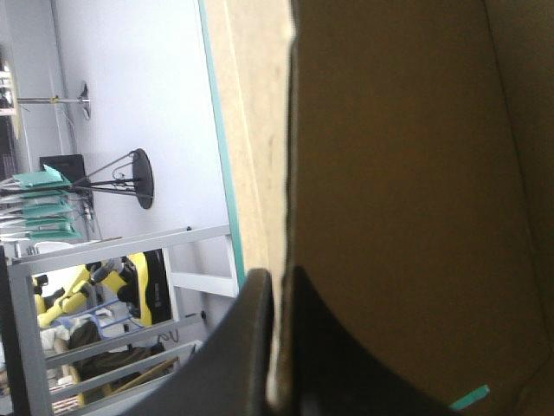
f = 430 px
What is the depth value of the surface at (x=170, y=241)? 215cm from the camera.
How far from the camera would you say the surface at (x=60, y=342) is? Roughly 357cm from the viewpoint.
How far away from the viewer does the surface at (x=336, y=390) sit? It's roughly 6cm from the lens.
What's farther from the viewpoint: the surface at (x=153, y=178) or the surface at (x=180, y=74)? I think the surface at (x=153, y=178).
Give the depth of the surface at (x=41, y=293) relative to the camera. About 368cm.
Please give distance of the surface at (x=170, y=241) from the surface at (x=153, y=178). Roughly 146cm.
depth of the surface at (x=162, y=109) About 323cm from the camera.
